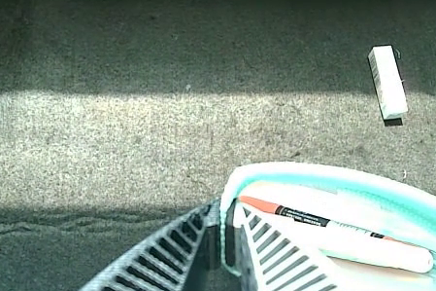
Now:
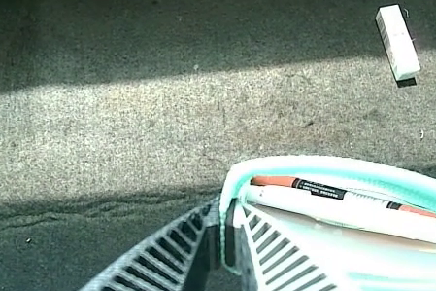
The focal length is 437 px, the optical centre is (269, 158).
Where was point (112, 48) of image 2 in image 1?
[104, 59]
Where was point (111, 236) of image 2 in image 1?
[85, 253]
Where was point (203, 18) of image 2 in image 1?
[199, 38]
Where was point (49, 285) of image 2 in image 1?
out of view
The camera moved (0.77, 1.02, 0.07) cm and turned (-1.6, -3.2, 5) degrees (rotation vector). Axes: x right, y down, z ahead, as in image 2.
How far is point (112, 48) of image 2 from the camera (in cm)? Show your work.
In image 1: (104, 59)
Lens distortion: small
With the camera's turn undone = (104, 59) rotated by (1.6, 3.2, -5) degrees = (122, 62)
Disparity in y = 62 − 48 = 14 px
Pixels from centre = 62 − 158 = -96 px
Depth = (focal length × move down − pixels from centre × move ahead) / disparity = (437 × 1.02 − (-96) × 0.07) / 14 = (445.74 − (-6.72)) / 14 = 452.46 / 14 = 32.3 cm
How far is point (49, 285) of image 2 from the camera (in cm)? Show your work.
In image 1: out of view, so can't triangulate
Depth by eye ≈ 29.4 cm
